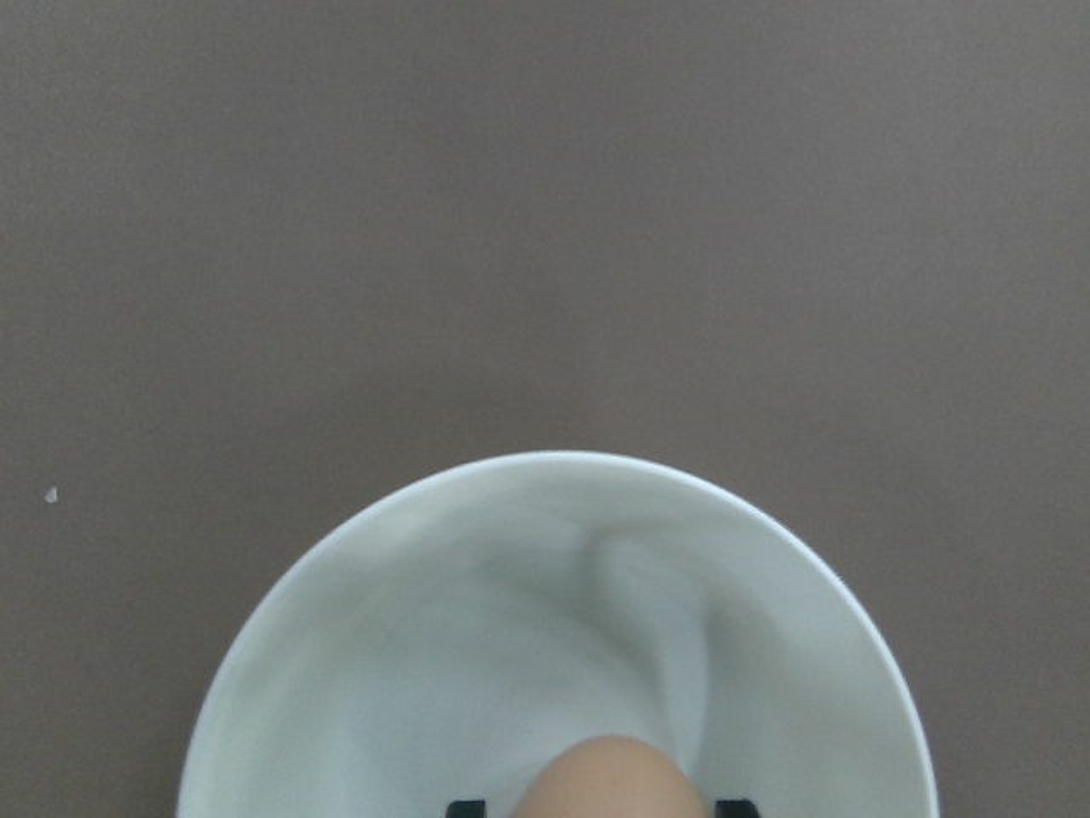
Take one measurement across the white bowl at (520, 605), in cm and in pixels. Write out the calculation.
Actual size: about 10.3 cm
Edge pixels: (239, 634), (877, 634)
Size in the image = 877 - 239 = 638 px
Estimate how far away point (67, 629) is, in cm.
16.9
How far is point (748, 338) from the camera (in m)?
0.18
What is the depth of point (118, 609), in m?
0.17
